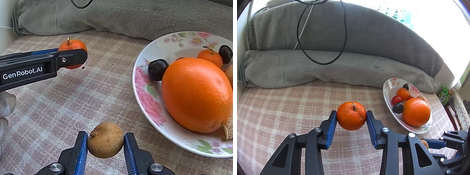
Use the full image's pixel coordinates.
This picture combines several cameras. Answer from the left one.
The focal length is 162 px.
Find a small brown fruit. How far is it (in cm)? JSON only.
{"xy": [105, 140], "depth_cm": 10.6}
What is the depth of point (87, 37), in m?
0.300
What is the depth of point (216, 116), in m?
0.103
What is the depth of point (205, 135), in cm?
12.4
